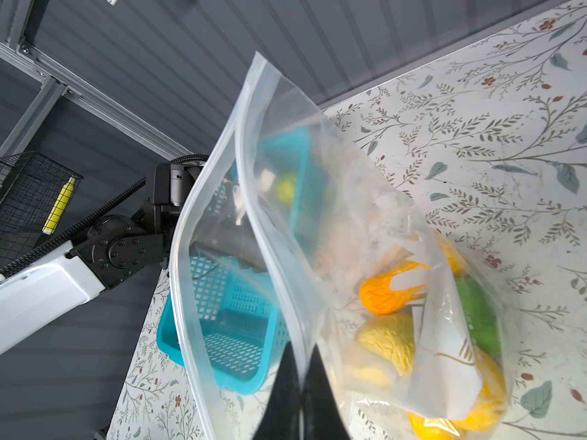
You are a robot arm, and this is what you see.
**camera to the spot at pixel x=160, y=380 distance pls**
54.8 cm

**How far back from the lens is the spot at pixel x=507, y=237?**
26.7 cm

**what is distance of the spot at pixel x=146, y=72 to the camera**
59.3 cm

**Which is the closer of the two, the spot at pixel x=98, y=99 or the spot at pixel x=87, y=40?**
The spot at pixel x=87, y=40

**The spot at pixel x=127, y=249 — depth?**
31.0 cm

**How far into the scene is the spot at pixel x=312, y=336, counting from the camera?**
8.4 cm

